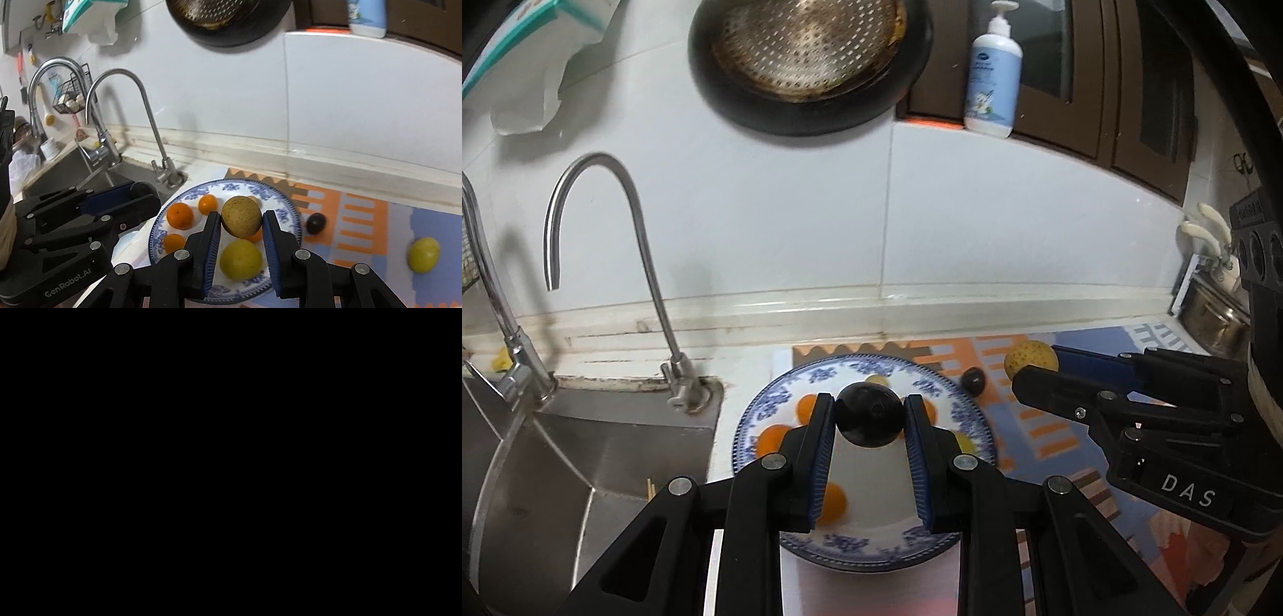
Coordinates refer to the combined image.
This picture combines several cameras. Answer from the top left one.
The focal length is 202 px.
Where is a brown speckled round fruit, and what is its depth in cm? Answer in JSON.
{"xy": [241, 216], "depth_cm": 11.4}
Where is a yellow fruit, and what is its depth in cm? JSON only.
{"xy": [241, 259], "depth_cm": 19.4}
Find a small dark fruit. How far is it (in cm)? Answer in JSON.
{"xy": [315, 222], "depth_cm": 24.7}
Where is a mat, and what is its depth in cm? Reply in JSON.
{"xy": [352, 221], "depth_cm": 25.4}
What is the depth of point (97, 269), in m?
0.073
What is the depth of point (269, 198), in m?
0.310
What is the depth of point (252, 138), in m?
0.376
